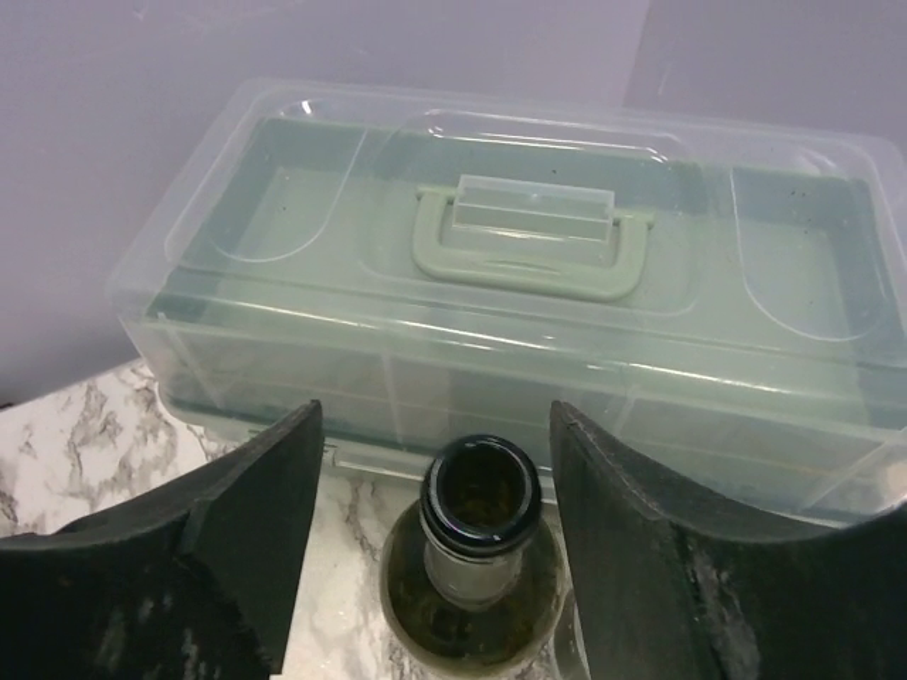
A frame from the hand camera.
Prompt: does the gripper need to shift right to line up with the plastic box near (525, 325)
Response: Yes.

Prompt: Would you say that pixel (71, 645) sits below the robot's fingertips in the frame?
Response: Yes.

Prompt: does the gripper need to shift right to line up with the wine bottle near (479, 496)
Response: Yes.

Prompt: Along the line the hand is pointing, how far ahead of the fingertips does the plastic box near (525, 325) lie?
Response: 8.5 cm.

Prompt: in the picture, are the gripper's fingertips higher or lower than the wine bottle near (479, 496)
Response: Higher.

